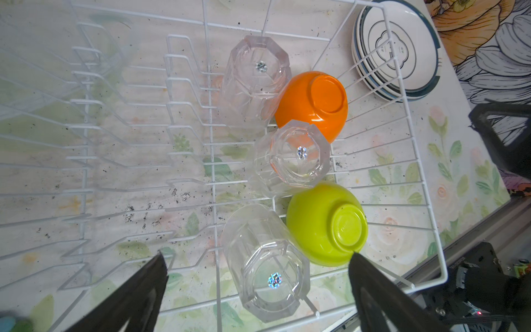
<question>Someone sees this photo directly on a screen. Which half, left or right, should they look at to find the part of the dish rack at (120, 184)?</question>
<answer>left</answer>
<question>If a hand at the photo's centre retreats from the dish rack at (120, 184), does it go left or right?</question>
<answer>right</answer>
